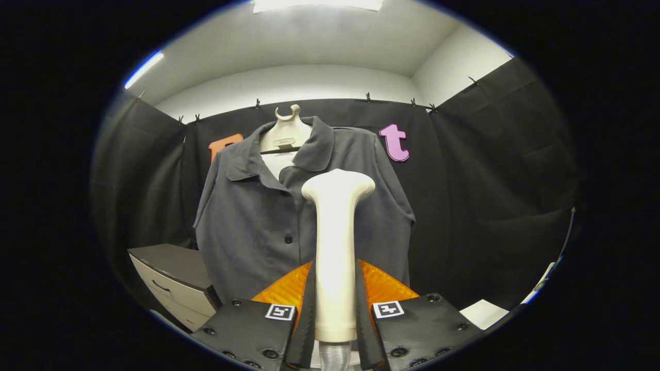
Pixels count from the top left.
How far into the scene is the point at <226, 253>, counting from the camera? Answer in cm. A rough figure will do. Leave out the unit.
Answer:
28
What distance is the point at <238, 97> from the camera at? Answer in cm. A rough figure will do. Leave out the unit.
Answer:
133
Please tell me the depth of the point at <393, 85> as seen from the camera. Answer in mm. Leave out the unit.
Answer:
1717
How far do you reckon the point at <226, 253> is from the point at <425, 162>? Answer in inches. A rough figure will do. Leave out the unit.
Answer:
46
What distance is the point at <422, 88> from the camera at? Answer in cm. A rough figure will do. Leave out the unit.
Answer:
168
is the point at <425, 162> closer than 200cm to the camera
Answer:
Yes.
